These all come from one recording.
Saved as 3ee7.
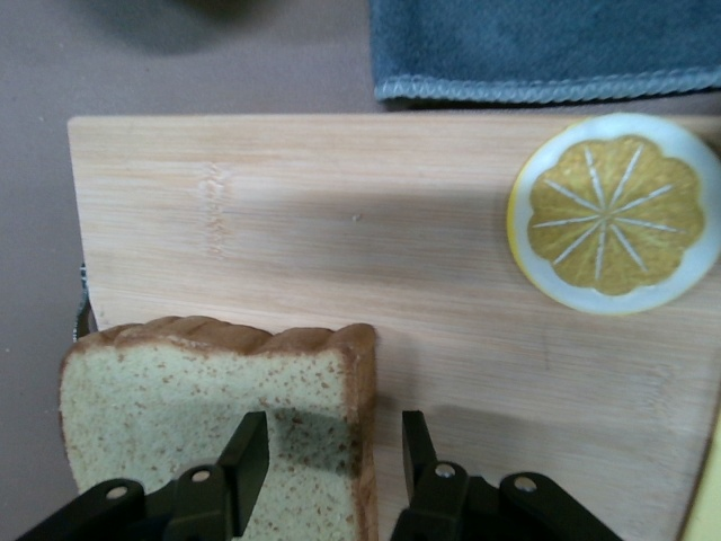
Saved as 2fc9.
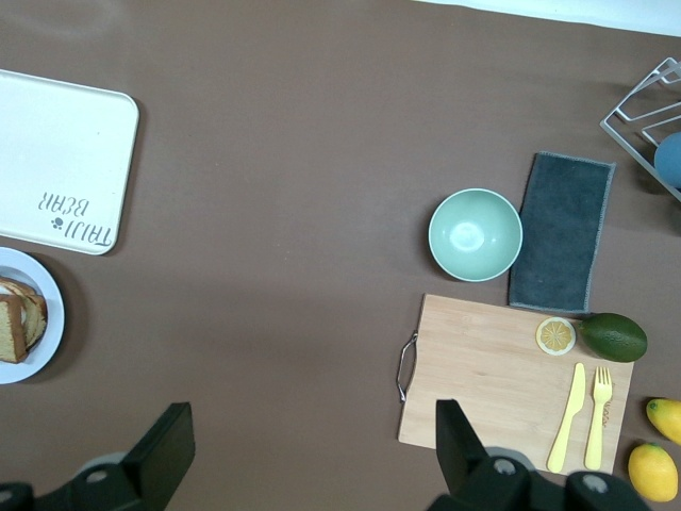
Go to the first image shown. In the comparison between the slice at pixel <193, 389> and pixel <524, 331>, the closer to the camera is pixel <524, 331>.
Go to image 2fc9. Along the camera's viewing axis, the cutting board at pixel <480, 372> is 63 cm out.
